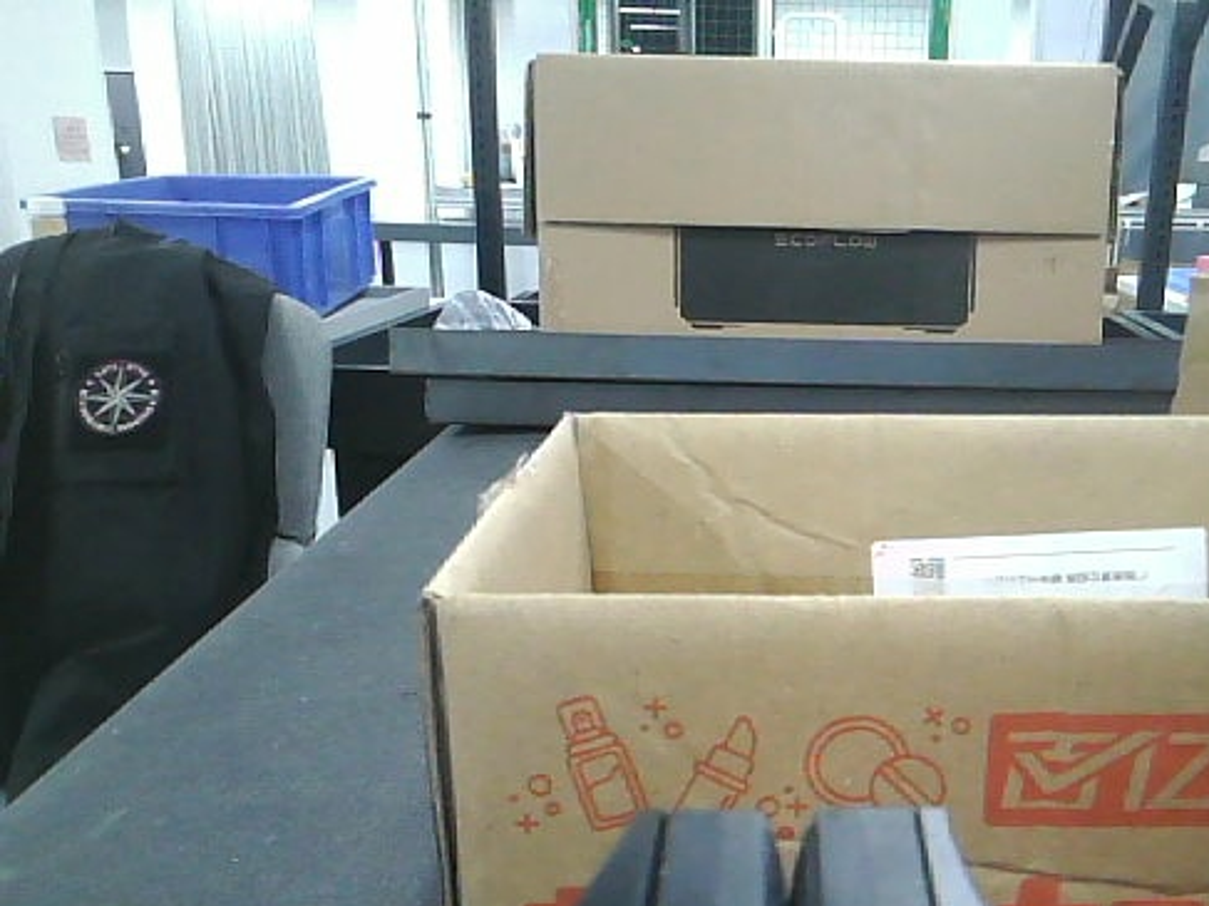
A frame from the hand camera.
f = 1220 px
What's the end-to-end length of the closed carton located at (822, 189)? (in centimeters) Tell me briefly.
Around 46.0 cm, longest side.
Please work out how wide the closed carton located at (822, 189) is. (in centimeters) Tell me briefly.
20.9 cm or so.
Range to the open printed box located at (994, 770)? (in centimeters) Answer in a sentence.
The depth is 22.6 cm.
